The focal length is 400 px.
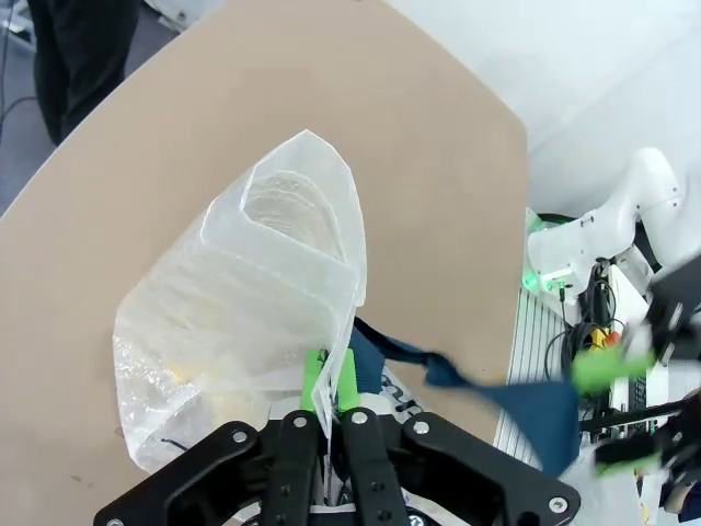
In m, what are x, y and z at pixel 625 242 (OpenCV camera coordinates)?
(0.610, -0.056, 0.732)

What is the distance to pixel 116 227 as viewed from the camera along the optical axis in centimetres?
30.5

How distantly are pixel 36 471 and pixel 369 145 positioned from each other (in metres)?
0.504

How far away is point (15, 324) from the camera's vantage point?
0.771 ft

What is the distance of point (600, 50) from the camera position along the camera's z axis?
107.1 centimetres

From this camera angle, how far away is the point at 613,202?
0.730 metres

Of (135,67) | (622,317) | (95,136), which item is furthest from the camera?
(135,67)

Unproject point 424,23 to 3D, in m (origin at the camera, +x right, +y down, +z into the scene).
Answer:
(0.267, -0.884, 1.232)

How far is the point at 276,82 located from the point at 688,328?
47.4 centimetres

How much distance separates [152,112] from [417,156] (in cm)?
35.0

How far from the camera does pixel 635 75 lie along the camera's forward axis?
42.52 inches

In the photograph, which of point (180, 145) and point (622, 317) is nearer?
point (180, 145)

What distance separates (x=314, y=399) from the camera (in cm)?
11.8

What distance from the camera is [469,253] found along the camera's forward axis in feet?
1.735

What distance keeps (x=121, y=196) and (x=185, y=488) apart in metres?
0.312

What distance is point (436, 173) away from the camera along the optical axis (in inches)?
21.46

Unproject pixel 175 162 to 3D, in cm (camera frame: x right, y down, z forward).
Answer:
(-17.0, -10.2, 35.2)

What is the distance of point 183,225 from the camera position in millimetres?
339

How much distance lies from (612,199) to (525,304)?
0.312 metres

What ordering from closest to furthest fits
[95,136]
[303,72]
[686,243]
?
[95,136] < [303,72] < [686,243]

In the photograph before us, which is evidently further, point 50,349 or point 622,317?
point 622,317

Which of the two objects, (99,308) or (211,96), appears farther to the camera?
(211,96)

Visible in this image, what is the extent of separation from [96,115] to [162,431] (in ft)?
0.987
